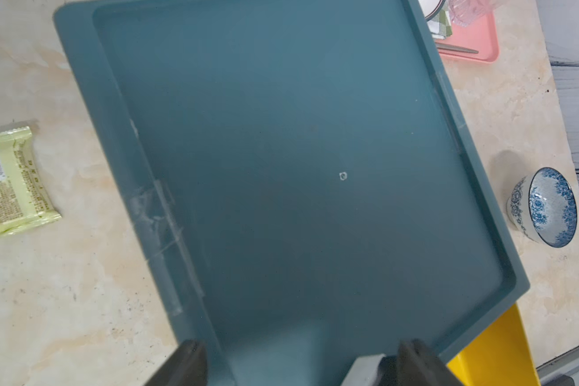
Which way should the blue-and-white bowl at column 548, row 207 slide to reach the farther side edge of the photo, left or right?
Left.
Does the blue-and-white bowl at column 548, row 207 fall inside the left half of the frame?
No.
